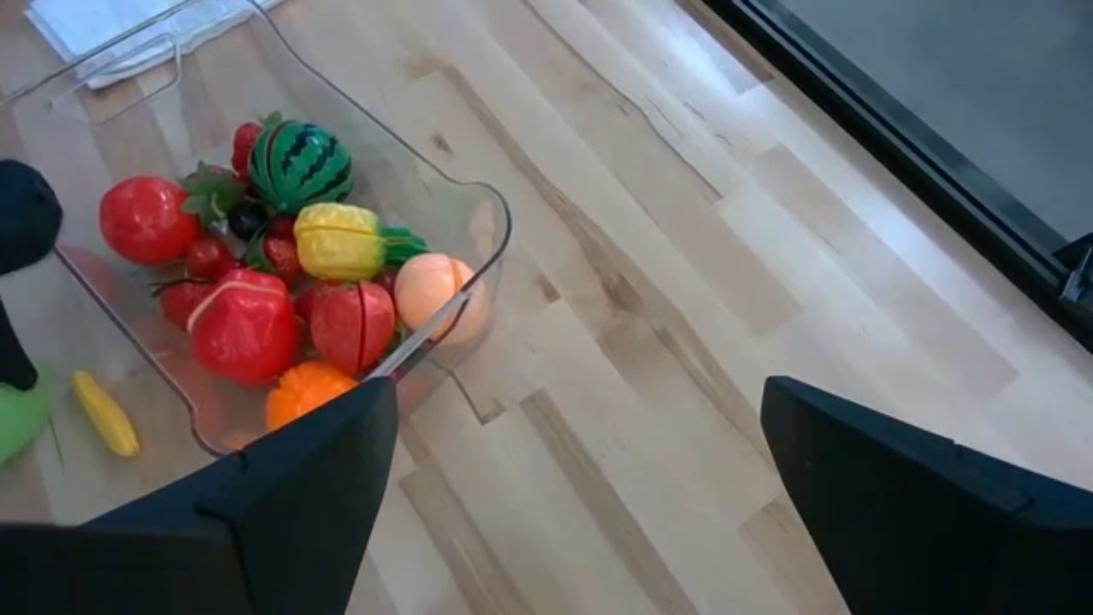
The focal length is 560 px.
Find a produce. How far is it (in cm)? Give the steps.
Position in the image: (146, 224)
Edge pixels: (134, 177), (162, 262)
Size in the image = √((162 − 134)² + (262 − 177)²) = 89 px
Actual size ≈ 5.2 cm
Distance from the camera = focal length × actual size / size in the image = 560 × 5.2 / 89 = 32.7 cm
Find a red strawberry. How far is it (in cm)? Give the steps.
Position in the image: (180, 296)
Edge pixels: (165, 318), (191, 282)
Size in the image = √((191 − 165)² + (318 − 282)²) = 44 px
Actual size ≈ 2.6 cm
Distance from the camera = focal length × actual size / size in the image = 560 × 2.6 / 44 = 33.1 cm
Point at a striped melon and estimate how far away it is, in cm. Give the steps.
Position in the image: (301, 163)
Edge pixels: (250, 167), (350, 167)
Size in the image = 350 − 250 = 100 px
Actual size ≈ 5.8 cm
Distance from the camera = focal length × actual size / size in the image = 560 × 5.8 / 100 = 32.5 cm
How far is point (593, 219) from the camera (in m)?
0.395
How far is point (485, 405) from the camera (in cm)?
33.5
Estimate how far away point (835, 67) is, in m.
0.450
